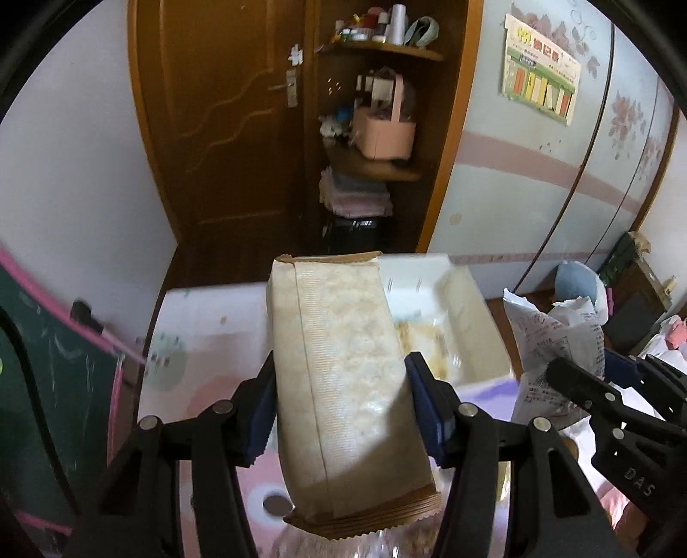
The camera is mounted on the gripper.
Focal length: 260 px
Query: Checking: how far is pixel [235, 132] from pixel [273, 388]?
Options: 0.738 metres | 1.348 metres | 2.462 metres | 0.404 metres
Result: 1.348 metres
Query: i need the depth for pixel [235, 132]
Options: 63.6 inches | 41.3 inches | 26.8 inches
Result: 41.3 inches
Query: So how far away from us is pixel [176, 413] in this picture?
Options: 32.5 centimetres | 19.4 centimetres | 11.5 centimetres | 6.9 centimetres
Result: 32.5 centimetres
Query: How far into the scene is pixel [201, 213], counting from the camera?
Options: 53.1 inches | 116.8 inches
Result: 53.1 inches
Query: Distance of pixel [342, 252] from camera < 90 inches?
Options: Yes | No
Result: Yes
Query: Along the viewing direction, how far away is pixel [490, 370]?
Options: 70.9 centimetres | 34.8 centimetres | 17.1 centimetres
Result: 34.8 centimetres
